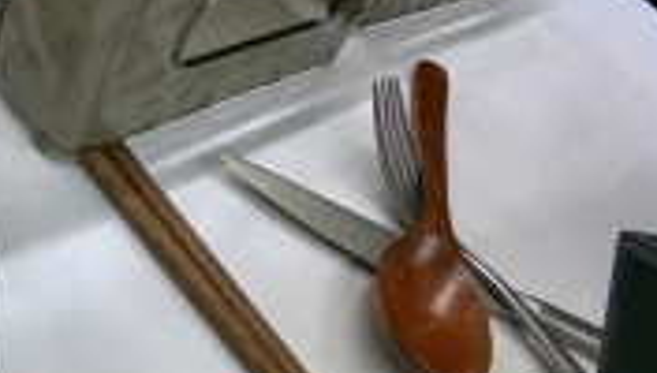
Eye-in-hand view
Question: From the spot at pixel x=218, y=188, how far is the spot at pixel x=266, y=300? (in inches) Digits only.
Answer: 1.7

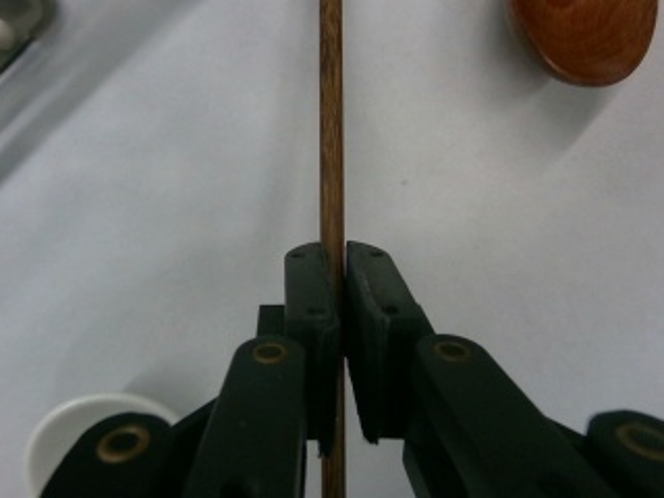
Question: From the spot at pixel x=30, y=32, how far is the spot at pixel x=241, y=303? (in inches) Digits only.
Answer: 4.0

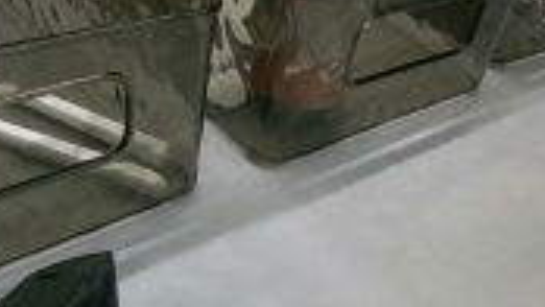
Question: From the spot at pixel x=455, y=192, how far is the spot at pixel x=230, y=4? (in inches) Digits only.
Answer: 4.8

